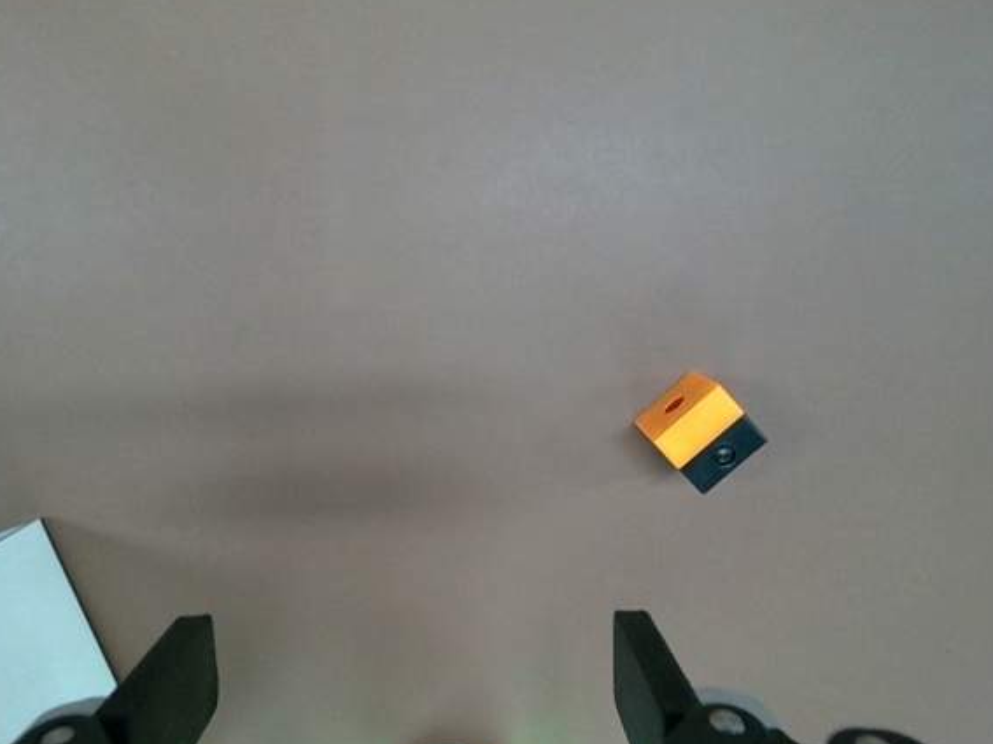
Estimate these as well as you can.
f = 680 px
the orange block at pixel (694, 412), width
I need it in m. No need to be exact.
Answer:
0.07 m
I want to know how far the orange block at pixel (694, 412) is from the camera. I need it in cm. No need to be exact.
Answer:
56 cm
